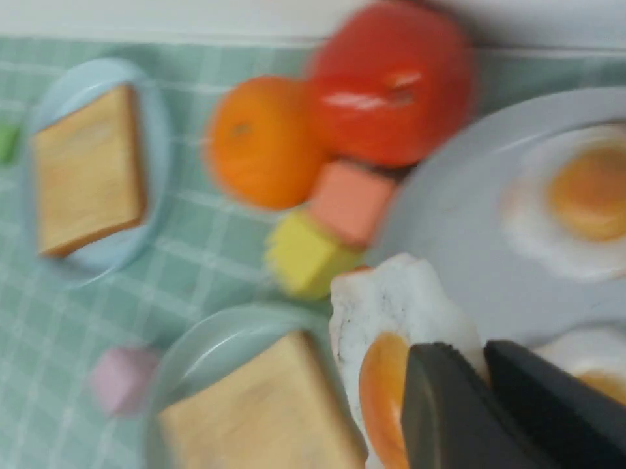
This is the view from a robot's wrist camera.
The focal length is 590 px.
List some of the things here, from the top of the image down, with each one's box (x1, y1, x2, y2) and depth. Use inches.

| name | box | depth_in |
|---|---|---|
| round plate | [20, 59, 172, 287] | 20.5 |
| orange fruit | [207, 76, 328, 210] | 12.6 |
| bread slice | [34, 85, 146, 257] | 19.0 |
| pink block | [309, 161, 396, 248] | 12.1 |
| yellow block | [265, 210, 363, 300] | 12.5 |
| round plate | [143, 303, 348, 469] | 15.0 |
| bread slice | [159, 331, 366, 469] | 12.9 |
| pink block | [90, 347, 159, 416] | 15.5 |

